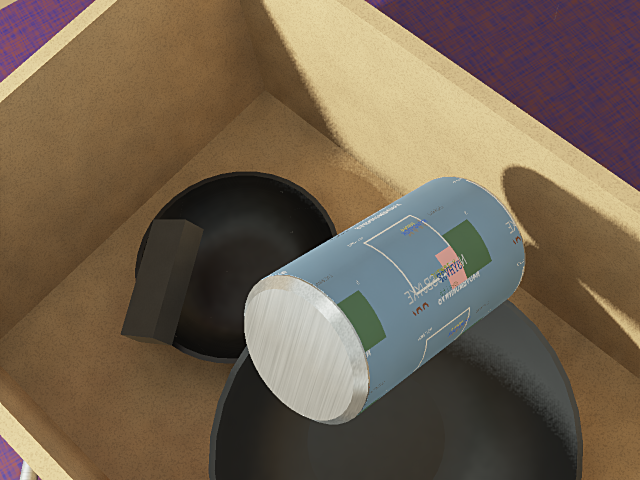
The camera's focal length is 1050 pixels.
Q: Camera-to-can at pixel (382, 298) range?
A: 40.8 centimetres
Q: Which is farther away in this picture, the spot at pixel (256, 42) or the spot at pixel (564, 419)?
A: the spot at pixel (256, 42)
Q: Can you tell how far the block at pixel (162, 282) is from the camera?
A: 58.6 centimetres
